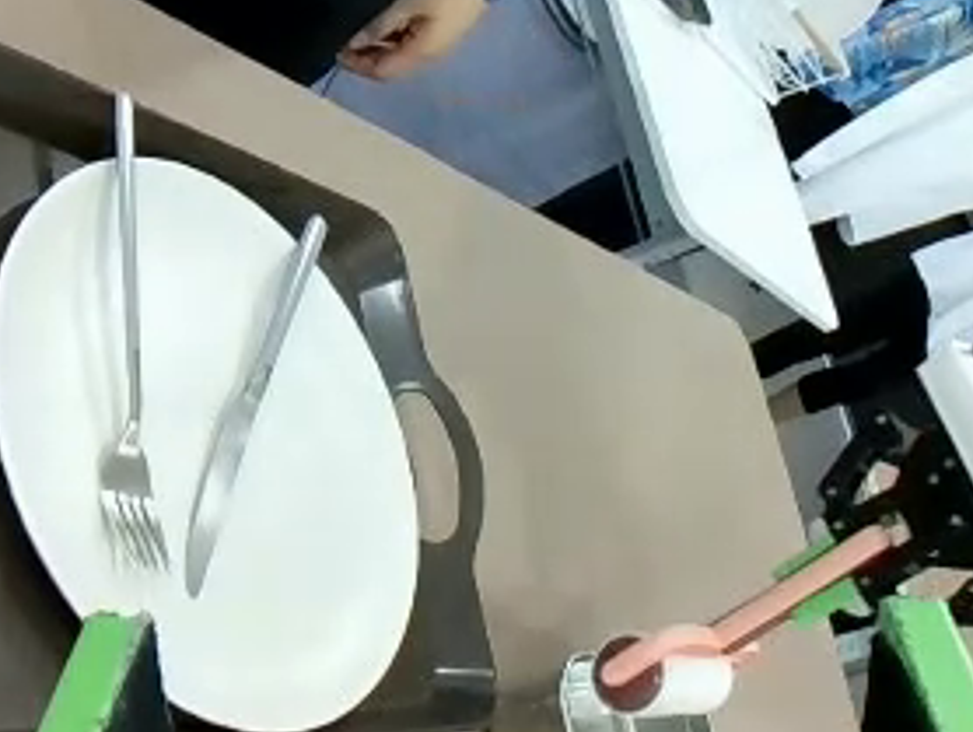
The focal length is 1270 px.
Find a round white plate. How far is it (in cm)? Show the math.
Position in the image: (288, 632)
Opposite edges: (69, 180), (336, 716)
Apparent size = sqrt((336 - 69)^2 + (716 - 180)^2) = 599 px
Real size ≈ 25.0 cm
Distance from the camera = focal length * real size / apparent size = 1270 * 25.0 / 599 = 53.0 cm
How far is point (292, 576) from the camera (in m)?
0.543
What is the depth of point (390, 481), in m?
0.619
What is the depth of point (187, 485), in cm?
51.2
